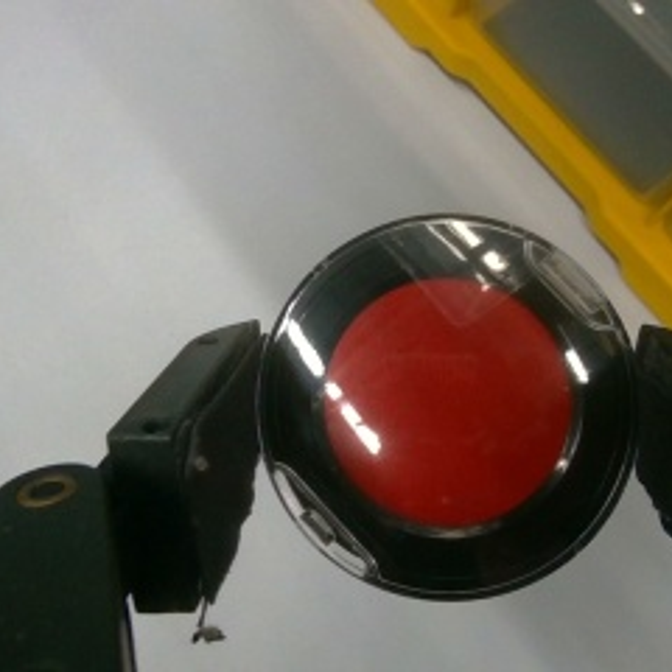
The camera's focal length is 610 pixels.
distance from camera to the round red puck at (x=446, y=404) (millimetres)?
85 millimetres
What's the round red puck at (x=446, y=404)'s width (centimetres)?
3.5 centimetres
